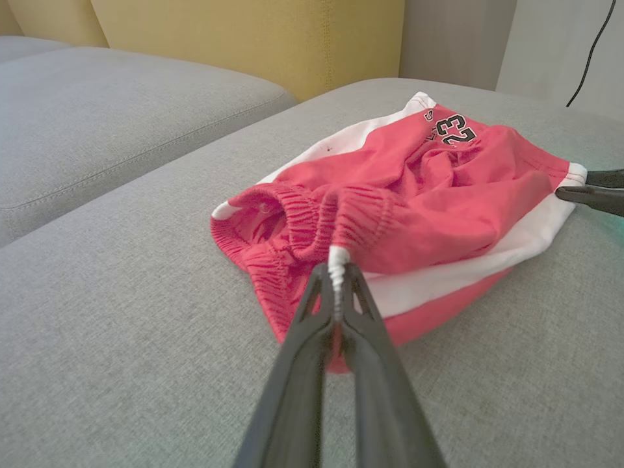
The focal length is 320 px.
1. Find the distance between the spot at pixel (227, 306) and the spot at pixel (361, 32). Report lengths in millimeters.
680 millimeters.
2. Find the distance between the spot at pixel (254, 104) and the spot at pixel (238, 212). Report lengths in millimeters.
448 millimeters.
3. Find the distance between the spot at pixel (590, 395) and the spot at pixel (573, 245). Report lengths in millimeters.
111 millimeters.
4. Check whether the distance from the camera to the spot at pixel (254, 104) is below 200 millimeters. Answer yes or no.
No.
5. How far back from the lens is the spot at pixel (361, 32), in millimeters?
663 millimeters.
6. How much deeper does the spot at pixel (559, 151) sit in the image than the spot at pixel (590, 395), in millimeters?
175 millimeters.
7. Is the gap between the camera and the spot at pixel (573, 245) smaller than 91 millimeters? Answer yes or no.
No.
